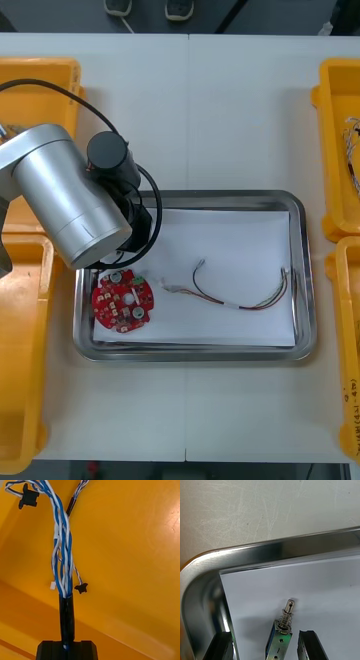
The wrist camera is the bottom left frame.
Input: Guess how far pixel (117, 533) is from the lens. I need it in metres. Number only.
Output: 0.274
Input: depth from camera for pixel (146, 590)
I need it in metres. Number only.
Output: 0.302
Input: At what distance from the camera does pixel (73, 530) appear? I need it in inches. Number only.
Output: 10.5
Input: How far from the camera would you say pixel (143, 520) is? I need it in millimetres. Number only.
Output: 272
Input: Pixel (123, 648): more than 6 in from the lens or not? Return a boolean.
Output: True
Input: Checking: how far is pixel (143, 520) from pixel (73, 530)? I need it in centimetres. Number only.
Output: 7.7
